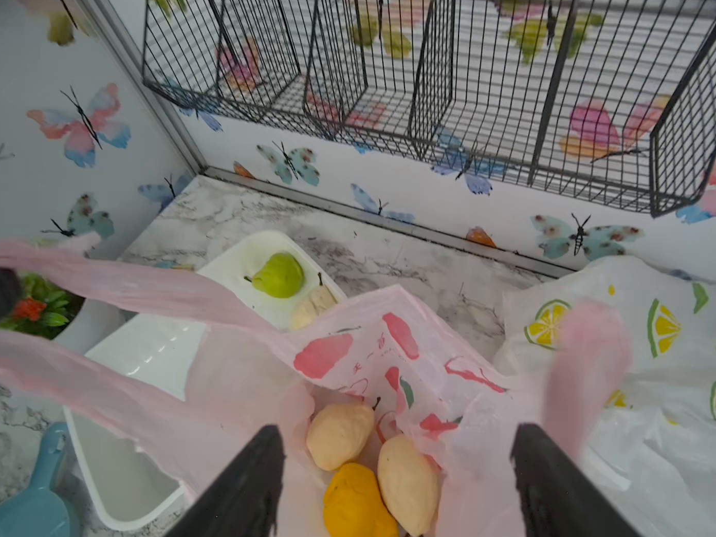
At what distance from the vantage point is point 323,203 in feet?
2.38

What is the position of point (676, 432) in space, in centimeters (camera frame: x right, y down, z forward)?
(33.1, 15.9, 33.6)

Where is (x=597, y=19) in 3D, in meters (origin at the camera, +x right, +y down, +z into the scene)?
(0.228, -0.220, 0.297)

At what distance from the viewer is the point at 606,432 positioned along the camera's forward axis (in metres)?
0.33

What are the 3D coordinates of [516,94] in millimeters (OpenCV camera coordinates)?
(186, -189, 378)

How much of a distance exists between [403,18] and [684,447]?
1.729 ft

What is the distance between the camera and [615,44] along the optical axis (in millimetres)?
302

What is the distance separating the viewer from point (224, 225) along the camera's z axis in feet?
2.35

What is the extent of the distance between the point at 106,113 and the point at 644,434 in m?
0.92

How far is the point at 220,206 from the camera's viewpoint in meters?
0.75

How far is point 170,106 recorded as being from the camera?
0.73 metres

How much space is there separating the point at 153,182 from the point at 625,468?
2.987 feet

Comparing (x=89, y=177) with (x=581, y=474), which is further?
(x=89, y=177)

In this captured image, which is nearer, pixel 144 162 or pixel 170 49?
pixel 170 49

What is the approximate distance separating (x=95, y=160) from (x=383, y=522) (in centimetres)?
74.3

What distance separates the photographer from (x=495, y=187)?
1.683 feet

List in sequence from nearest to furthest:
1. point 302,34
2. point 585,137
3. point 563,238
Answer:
point 585,137 → point 302,34 → point 563,238

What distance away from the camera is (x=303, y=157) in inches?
26.54

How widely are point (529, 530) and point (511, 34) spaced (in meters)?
0.40

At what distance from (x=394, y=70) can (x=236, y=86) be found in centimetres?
30.6

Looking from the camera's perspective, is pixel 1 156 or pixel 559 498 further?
pixel 1 156

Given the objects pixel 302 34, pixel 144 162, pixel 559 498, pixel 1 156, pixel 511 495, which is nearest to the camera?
pixel 559 498

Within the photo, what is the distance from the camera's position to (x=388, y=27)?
396 millimetres
